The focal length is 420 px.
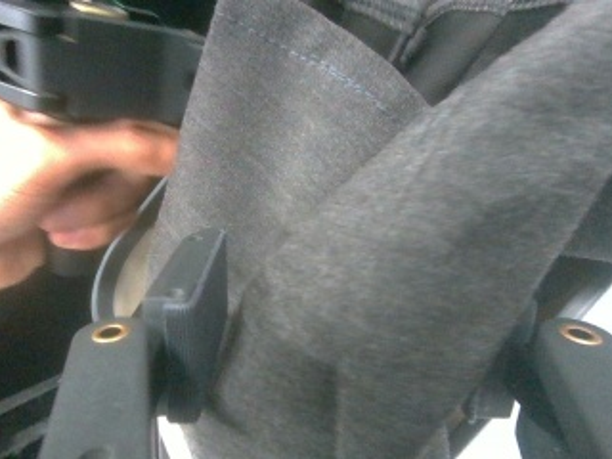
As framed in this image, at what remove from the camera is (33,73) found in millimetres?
116

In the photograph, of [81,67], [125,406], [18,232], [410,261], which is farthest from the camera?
[18,232]

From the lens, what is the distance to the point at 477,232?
0.244ft

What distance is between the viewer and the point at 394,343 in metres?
0.078

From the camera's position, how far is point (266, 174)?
0.139 m

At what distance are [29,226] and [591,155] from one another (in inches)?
6.73

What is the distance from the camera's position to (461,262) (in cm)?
7.5

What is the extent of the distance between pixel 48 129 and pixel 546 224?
5.63 inches

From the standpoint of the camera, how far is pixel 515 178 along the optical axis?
7.3cm

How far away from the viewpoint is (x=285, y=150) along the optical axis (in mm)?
135

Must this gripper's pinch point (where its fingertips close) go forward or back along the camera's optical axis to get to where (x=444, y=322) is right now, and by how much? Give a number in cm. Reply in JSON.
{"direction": "back", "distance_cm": 3.6}

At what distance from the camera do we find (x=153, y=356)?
68 millimetres

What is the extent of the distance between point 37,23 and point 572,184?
5.34 inches

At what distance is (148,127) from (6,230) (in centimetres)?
6.5

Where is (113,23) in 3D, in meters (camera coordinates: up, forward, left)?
(0.060, 0.118, 0.056)

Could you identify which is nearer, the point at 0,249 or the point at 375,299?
the point at 375,299

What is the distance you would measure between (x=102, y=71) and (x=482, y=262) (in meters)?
0.117

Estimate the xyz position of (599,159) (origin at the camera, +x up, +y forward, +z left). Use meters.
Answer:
(0.012, 0.074, -0.050)

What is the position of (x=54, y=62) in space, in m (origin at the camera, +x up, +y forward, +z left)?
(0.049, 0.116, 0.073)

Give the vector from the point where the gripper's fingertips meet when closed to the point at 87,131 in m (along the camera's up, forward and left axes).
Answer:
(0.040, 0.023, 0.076)

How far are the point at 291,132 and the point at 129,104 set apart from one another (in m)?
0.053

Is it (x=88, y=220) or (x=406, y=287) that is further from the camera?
(x=88, y=220)

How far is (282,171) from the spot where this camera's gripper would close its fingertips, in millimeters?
36

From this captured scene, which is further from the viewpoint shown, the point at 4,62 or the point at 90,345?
the point at 4,62

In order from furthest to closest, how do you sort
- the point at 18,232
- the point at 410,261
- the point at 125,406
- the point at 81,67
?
the point at 18,232 → the point at 81,67 → the point at 410,261 → the point at 125,406

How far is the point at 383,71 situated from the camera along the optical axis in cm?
12.2

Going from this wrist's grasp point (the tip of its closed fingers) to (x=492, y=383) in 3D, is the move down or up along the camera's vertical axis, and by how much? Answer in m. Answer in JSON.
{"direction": "down", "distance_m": 0.023}
